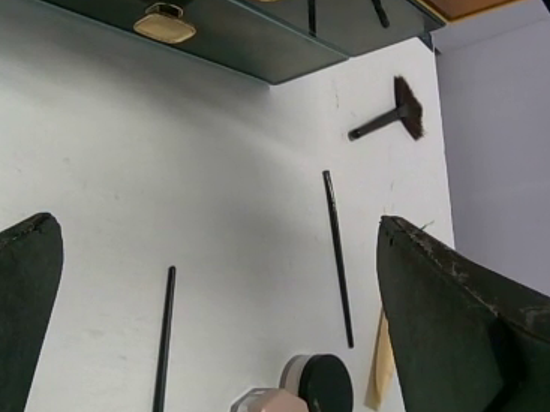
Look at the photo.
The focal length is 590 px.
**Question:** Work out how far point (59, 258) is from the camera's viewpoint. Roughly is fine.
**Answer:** 15 centimetres

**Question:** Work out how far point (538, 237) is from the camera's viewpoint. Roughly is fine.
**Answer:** 79 centimetres

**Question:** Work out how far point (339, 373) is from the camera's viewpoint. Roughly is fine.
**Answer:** 47 centimetres

